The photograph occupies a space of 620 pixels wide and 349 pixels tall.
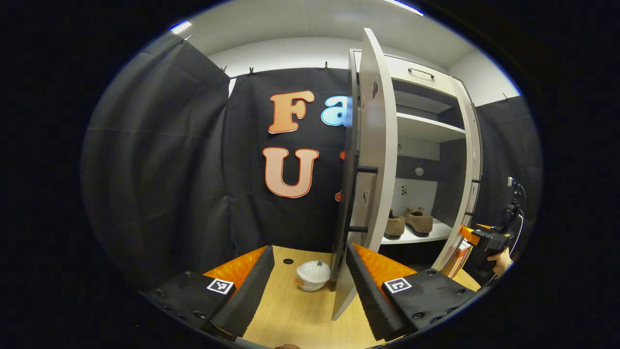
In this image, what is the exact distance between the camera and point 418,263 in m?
0.476

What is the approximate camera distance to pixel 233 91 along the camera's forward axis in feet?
3.073

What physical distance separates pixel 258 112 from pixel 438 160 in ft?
3.863

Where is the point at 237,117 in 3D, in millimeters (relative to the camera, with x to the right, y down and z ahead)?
(-498, -472, 922)

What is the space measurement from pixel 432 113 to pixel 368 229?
0.893 m

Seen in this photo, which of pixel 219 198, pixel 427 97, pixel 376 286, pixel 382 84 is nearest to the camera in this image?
pixel 376 286

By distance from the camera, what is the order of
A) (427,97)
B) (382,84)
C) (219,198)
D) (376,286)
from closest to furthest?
1. (376,286)
2. (382,84)
3. (427,97)
4. (219,198)

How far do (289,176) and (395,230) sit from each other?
65.0 centimetres

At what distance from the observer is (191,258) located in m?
0.554

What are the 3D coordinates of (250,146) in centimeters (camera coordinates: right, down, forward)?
(-38.6, -23.0, 95.0)

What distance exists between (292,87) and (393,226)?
3.568ft

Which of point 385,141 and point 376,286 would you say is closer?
point 376,286

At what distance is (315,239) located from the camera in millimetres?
928

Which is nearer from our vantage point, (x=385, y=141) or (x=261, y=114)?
(x=385, y=141)

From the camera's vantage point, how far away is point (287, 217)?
3.085ft

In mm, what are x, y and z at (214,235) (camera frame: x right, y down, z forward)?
(-570, 403, 748)

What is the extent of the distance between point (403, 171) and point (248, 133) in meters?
0.969

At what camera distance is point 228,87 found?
90.8 centimetres

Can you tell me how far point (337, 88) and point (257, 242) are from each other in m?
1.352

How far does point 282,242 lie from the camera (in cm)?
98.0

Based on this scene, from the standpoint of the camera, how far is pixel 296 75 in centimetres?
92.1

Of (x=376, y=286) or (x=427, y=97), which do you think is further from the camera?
(x=427, y=97)

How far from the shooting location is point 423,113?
62.9 cm
